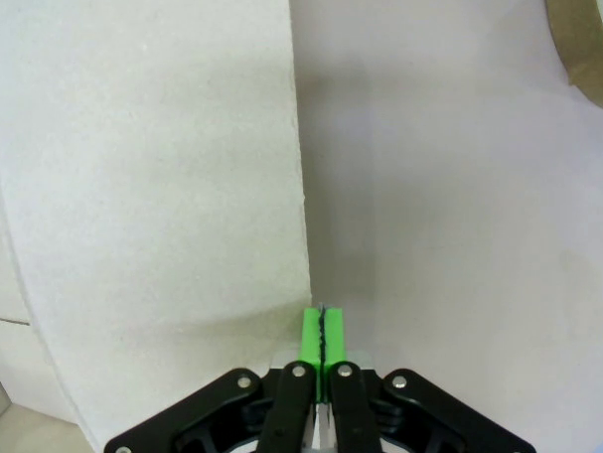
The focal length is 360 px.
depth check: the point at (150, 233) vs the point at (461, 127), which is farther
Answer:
the point at (461, 127)
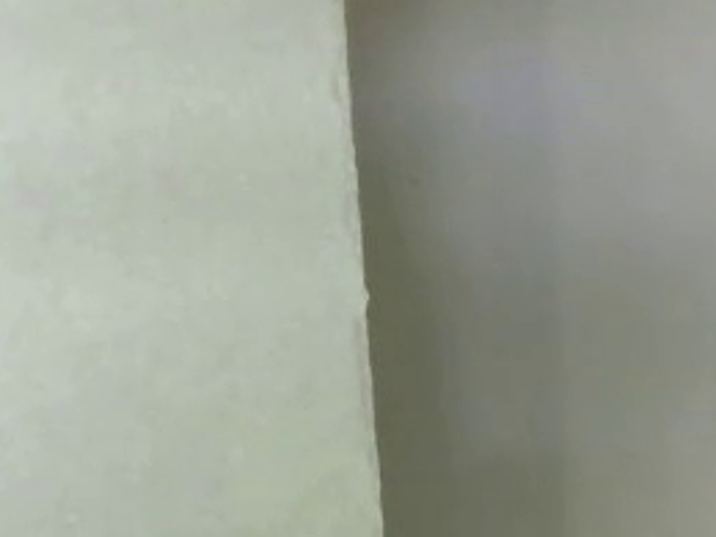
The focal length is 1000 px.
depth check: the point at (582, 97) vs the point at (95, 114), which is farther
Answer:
the point at (582, 97)
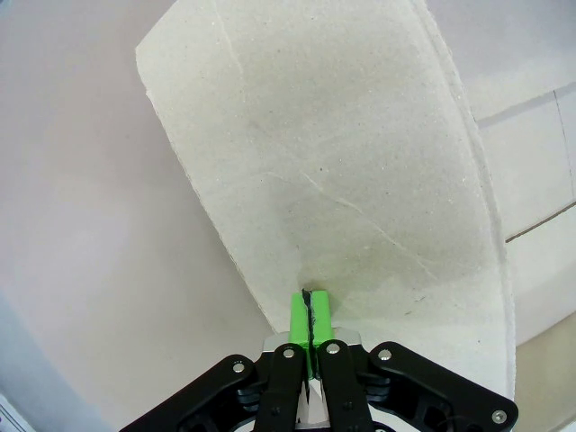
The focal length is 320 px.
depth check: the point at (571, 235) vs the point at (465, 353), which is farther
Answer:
the point at (571, 235)
